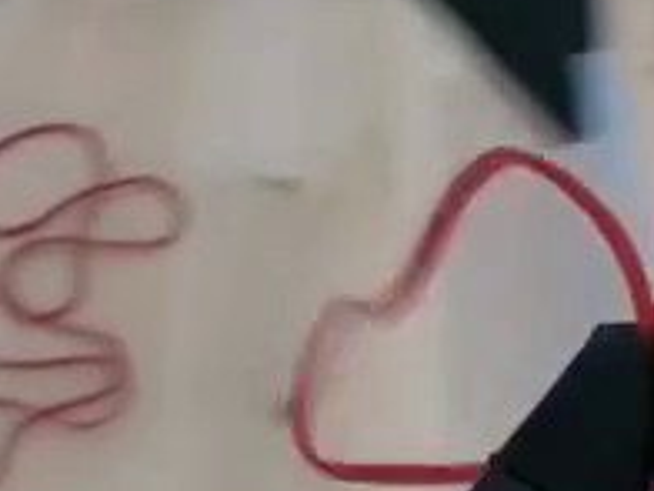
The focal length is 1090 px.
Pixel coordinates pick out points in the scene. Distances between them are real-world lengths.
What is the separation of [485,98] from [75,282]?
0.657 ft

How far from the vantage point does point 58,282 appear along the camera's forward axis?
42.8 cm

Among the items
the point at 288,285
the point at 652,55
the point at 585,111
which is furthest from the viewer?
the point at 652,55

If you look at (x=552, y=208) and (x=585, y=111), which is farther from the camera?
(x=552, y=208)

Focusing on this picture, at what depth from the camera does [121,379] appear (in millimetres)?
421

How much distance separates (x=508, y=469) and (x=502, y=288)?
40.4 centimetres

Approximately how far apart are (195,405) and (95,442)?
0.037 meters

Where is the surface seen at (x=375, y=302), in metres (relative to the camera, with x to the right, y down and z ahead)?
(0.022, 0.023, 0.455)

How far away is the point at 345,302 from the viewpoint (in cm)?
45.2

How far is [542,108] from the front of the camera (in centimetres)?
22.9

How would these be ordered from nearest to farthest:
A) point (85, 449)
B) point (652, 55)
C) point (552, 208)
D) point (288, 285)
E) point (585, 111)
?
point (585, 111), point (85, 449), point (288, 285), point (552, 208), point (652, 55)

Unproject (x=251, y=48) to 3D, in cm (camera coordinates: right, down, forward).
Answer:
(-3.1, -8.6, 48.5)

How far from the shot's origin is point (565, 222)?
0.492 m

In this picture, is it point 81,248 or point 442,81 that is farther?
point 442,81

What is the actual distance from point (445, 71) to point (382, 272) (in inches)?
4.24

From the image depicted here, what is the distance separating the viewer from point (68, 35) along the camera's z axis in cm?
46.6

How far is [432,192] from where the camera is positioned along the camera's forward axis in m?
0.480

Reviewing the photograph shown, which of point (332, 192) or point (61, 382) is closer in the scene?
point (61, 382)

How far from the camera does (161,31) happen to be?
1.564 ft

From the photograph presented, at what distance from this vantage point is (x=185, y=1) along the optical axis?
485 mm

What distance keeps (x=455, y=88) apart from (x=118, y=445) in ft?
0.709

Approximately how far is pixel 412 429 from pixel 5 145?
19.1 centimetres

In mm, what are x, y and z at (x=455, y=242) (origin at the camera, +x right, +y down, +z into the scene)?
(57, -2, 474)
